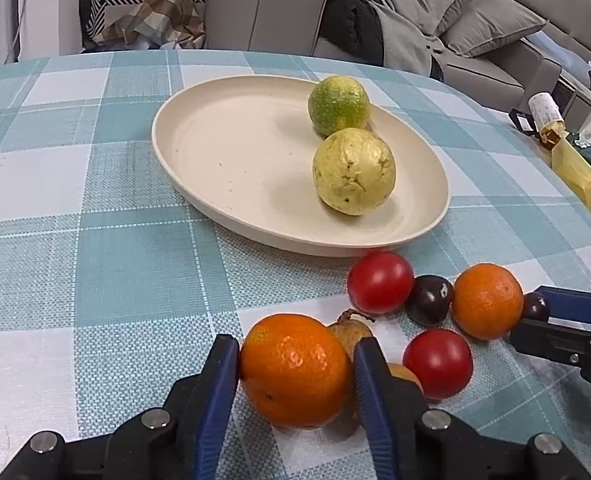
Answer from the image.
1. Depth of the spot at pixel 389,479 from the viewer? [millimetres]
Maybe 69 millimetres.
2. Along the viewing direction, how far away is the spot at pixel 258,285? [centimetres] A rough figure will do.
That's 18 centimetres.
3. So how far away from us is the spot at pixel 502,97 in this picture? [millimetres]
Estimated at 1262 millimetres.
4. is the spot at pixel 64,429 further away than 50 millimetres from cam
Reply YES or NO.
YES
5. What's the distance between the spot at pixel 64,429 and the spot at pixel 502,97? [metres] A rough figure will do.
Straight line: 1.59 metres.
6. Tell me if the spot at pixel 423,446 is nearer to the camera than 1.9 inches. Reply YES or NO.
NO
